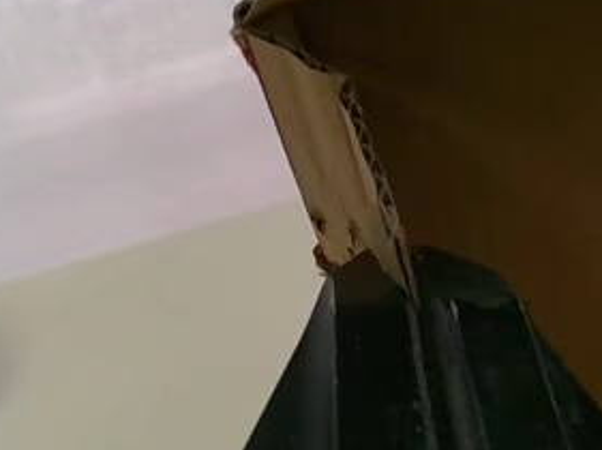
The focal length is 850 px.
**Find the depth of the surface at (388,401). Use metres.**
Maybe 0.069m.

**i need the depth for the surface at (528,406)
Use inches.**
The camera is 2.6in from the surface at (528,406).

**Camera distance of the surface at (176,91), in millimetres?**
Around 735mm.

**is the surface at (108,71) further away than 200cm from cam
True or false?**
False

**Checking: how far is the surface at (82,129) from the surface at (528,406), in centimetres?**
I get 70.9cm.

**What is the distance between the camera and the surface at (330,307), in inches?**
Roughly 3.2in from the viewpoint.

